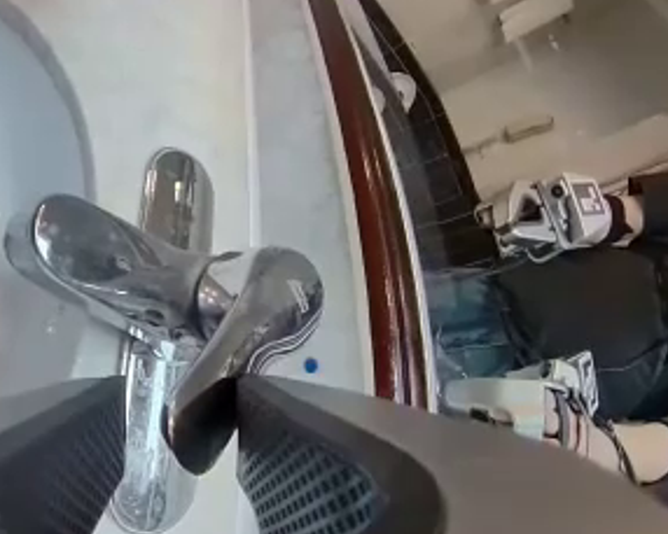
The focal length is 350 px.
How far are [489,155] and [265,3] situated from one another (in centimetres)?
153.0

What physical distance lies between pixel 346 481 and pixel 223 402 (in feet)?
0.172

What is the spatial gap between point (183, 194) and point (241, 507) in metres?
0.249

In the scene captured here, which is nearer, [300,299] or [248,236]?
[300,299]

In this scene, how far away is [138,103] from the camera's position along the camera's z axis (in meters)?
0.231

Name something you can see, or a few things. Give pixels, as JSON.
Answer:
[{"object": "faucet lever", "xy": [258, 294]}]

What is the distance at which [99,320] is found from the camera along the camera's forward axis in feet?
0.574

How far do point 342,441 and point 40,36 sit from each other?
296 millimetres

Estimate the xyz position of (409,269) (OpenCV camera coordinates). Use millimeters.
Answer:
(50, 2, 251)

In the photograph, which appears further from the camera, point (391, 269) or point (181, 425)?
point (391, 269)

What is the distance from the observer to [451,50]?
156.8cm

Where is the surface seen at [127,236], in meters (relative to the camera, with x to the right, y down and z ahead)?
(-0.078, -0.010, 0.120)

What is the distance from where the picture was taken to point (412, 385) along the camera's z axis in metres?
0.230

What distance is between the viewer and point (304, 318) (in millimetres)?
167

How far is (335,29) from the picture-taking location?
13.12 inches

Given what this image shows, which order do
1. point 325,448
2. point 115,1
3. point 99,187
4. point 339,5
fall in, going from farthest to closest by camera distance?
1. point 339,5
2. point 115,1
3. point 99,187
4. point 325,448

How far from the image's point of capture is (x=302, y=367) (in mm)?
268

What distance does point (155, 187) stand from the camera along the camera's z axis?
228 mm
